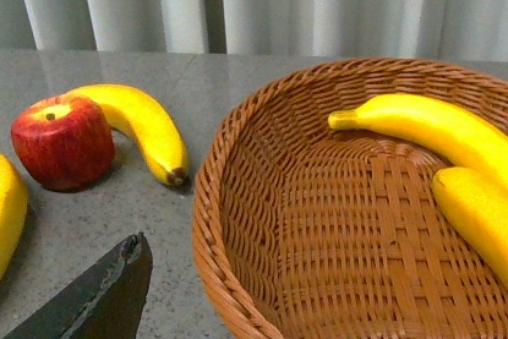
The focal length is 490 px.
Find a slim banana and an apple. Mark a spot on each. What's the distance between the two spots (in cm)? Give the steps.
Slim banana: pixel (443, 127), depth: about 37.4 cm
Apple: pixel (63, 135), depth: about 34.9 cm
Difference across the image: about 28.1 cm
Depth difference = 37.4 - 34.9 = 2.5 cm
Straight-line distance = sqrt(difference across the image^2 + depth difference^2) = sqrt(28.1^2 + 2.5^2) = 28.2 cm
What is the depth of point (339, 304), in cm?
26.9
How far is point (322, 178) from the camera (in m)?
0.371
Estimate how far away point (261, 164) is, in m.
0.351
